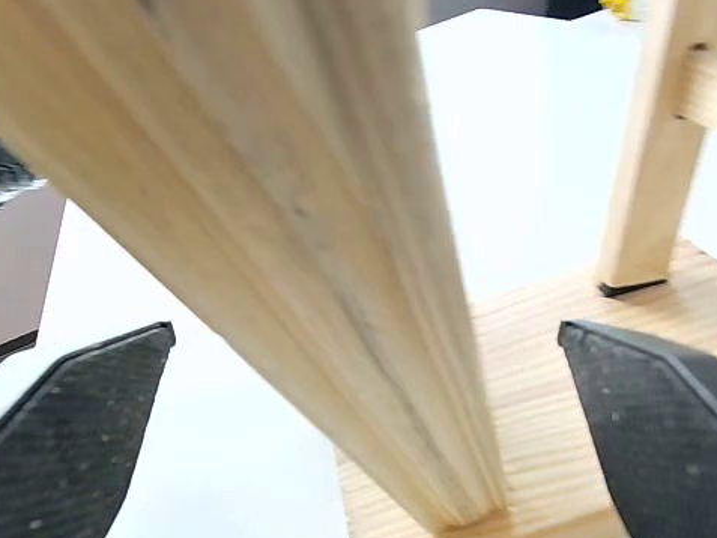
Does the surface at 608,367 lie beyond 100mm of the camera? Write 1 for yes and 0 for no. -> 0
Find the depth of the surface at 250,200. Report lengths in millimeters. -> About 70mm
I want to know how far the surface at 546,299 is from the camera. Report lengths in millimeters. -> About 255mm
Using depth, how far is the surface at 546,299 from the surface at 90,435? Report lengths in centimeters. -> About 23.5cm
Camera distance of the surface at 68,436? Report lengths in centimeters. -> About 7.0cm
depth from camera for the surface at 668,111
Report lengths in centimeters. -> About 18.0cm
